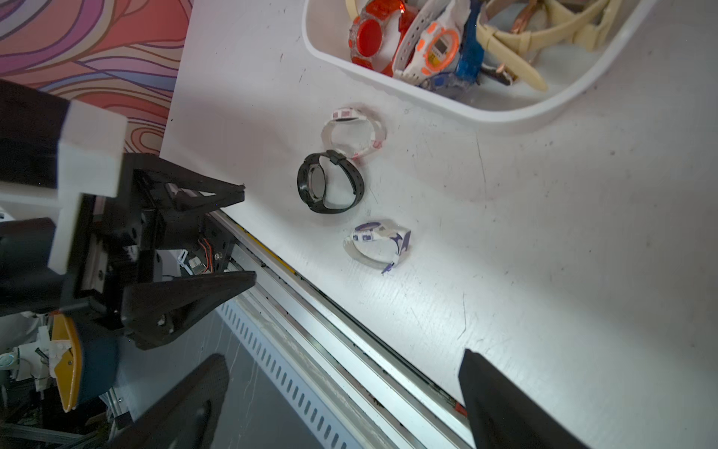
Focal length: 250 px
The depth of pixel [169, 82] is 557 mm.
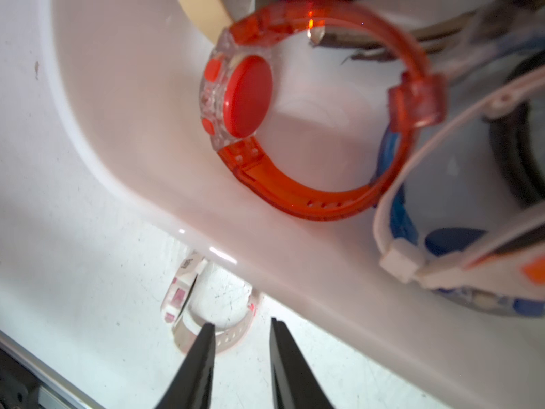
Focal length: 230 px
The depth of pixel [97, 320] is 166 mm.
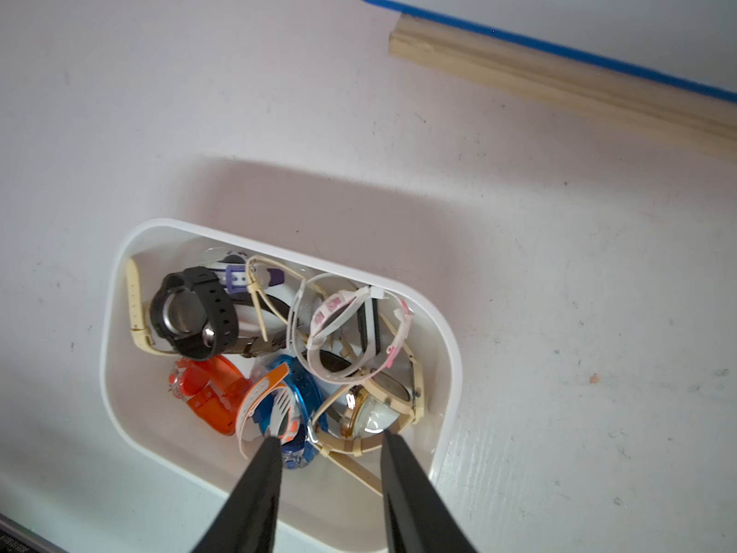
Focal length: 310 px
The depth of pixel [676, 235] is 204 mm.
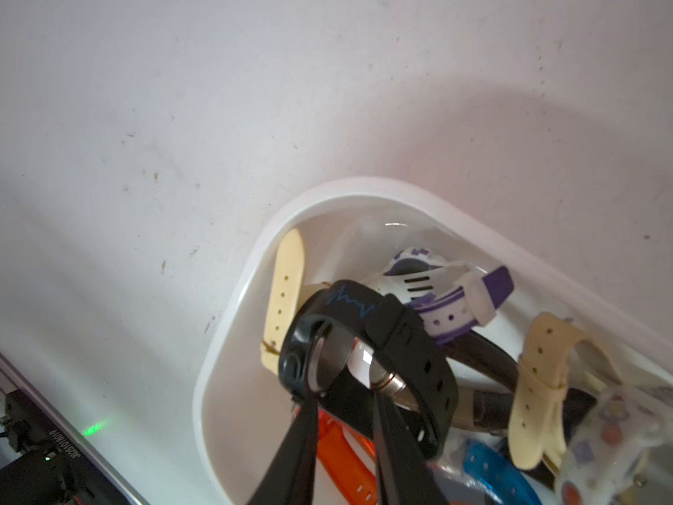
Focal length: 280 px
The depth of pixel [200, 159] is 196 mm.
